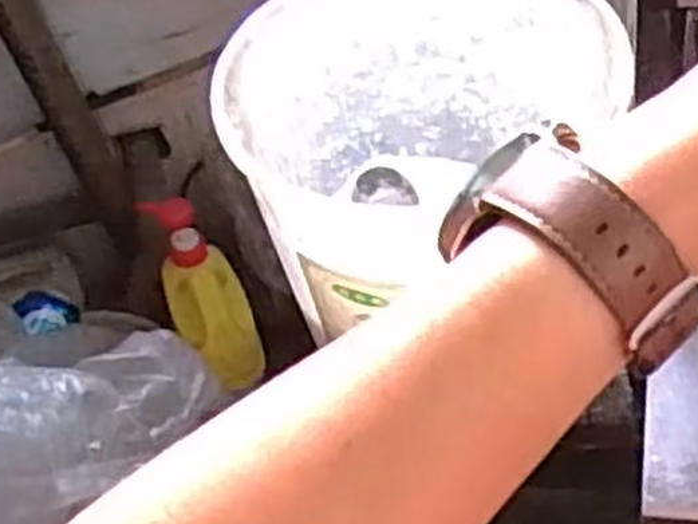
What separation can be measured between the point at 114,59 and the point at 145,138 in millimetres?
101

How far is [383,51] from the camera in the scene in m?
0.653

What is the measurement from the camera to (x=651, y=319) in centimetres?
23.5

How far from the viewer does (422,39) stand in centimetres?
65.3

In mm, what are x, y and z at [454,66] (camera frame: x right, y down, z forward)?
(66, -123, 666)

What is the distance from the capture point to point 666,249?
23.1 centimetres

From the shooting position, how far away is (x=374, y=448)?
0.220 m

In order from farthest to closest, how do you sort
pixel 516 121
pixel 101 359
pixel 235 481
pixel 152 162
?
pixel 152 162
pixel 101 359
pixel 516 121
pixel 235 481

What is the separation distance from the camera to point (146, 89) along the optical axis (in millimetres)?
1054

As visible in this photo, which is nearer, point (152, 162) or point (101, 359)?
point (101, 359)

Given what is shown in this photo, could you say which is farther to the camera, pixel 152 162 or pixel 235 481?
pixel 152 162

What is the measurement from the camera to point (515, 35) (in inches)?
24.88

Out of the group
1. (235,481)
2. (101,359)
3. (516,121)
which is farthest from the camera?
(101,359)

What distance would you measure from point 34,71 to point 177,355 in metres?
0.318

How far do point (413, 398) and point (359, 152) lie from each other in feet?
1.584

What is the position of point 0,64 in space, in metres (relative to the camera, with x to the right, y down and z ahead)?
(-0.327, -0.187, 1.057)

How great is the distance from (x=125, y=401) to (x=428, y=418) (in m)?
0.532

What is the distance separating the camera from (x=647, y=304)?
0.233 m

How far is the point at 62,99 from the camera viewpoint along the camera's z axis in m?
0.984

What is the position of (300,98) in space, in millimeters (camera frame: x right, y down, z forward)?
(-28, -97, 644)

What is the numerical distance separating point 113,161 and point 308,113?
1.440ft

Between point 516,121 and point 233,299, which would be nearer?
point 516,121
